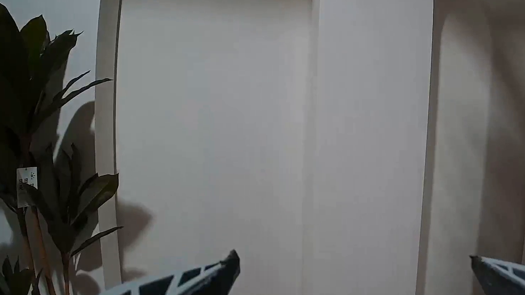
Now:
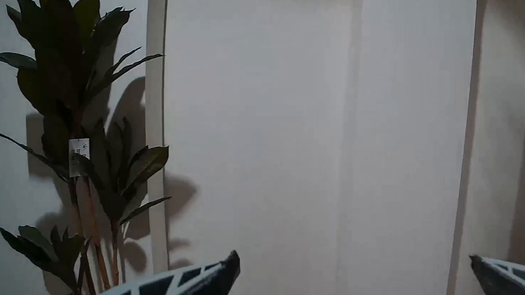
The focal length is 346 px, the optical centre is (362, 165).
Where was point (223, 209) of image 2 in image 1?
[179, 237]
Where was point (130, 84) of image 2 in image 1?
[79, 109]
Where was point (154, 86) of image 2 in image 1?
[104, 111]
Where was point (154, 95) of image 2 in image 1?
[104, 120]
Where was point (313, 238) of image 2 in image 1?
[275, 264]
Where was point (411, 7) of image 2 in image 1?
[367, 28]
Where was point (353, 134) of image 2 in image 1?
[312, 156]
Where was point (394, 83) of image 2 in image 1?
[353, 104]
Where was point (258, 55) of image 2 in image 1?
[213, 76]
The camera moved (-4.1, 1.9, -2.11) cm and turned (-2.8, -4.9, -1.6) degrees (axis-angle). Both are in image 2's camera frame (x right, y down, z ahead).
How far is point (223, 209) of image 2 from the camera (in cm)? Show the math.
Match in image 1: (179, 237)
Lens distortion: too large to triangulate
Depth by eye ≈ 152.6 cm
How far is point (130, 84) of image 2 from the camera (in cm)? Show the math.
Match in image 1: (79, 109)
Lens distortion: too large to triangulate
Depth by eye ≈ 118.3 cm
